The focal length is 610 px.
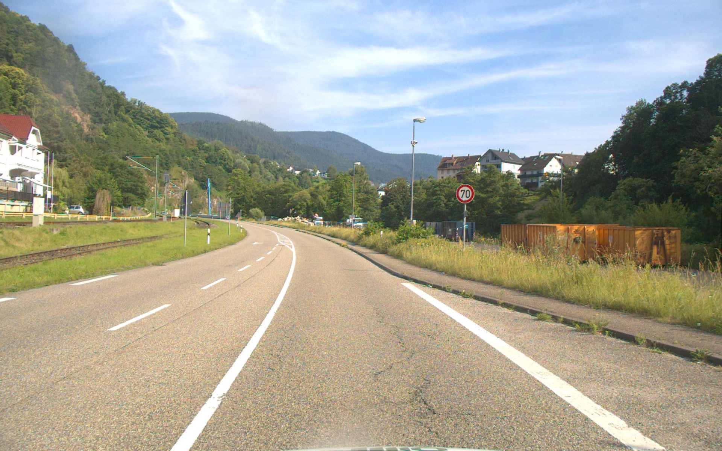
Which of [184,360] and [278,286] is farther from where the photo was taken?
[278,286]

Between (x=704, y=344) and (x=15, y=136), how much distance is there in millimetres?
80605

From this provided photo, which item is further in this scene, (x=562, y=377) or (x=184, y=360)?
(x=184, y=360)

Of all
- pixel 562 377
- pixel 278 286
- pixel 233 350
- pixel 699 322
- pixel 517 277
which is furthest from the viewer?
pixel 278 286

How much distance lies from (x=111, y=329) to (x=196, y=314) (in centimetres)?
192

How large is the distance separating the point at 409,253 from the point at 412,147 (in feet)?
45.5

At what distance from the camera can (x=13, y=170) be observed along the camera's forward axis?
231 feet

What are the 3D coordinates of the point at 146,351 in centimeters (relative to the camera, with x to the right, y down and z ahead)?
(-285, 160, 786)

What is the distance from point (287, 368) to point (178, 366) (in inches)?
49.2

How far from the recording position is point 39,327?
32.0 feet

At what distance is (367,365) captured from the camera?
700 centimetres

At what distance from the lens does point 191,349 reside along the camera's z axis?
7849 mm

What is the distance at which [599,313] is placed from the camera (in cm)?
1074

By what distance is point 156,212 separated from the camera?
7191 centimetres

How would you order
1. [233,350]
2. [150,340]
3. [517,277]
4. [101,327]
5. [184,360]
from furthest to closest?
1. [517,277]
2. [101,327]
3. [150,340]
4. [233,350]
5. [184,360]

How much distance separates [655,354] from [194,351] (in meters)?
5.85

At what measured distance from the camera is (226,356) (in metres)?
7.36

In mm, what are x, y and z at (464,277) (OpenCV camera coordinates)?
(2790, 1515, 17321)

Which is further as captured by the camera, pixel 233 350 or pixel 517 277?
pixel 517 277

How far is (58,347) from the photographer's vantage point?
8077 mm

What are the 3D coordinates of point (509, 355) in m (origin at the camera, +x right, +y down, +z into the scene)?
(1.76, 1.57, 7.48)

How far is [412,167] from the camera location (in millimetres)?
39423

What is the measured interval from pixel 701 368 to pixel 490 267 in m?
9.92
